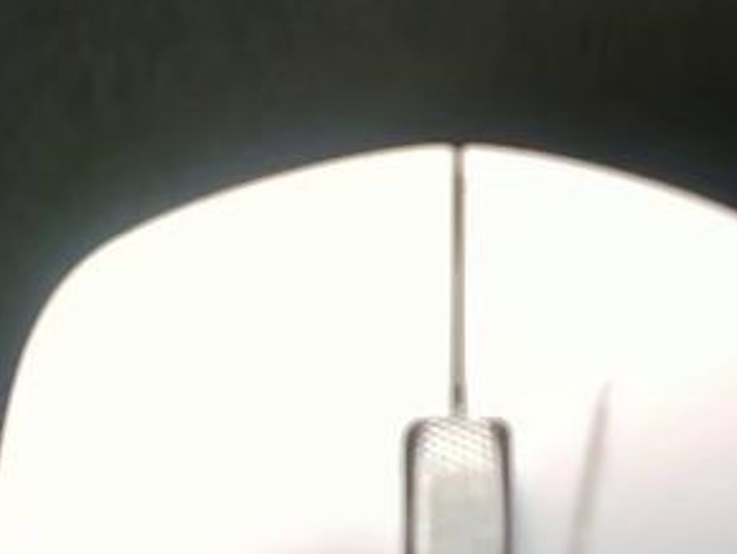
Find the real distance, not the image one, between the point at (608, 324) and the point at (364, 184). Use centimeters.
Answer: Approx. 1.7 cm
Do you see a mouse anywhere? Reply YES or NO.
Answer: YES
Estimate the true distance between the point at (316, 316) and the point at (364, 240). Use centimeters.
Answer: Approx. 0.5 cm
